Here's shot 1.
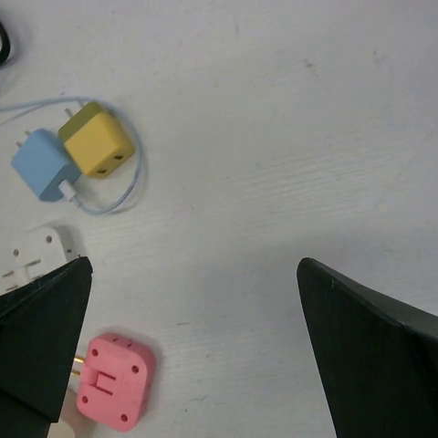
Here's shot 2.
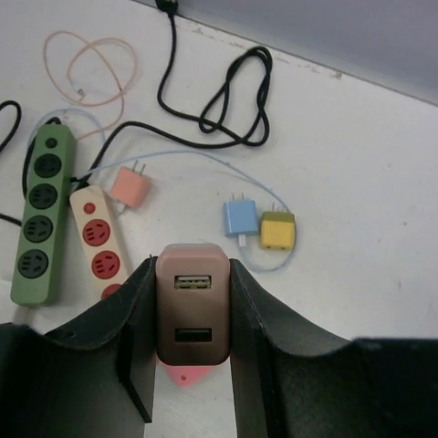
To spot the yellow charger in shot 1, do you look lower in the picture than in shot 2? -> No
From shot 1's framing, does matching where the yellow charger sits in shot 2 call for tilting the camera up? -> Yes
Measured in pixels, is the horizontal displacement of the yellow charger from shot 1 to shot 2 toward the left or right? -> Right
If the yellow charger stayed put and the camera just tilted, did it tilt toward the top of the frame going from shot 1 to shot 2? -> Yes
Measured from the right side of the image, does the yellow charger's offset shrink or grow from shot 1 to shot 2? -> Shrink
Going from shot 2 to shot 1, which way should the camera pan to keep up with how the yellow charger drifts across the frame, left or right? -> Left
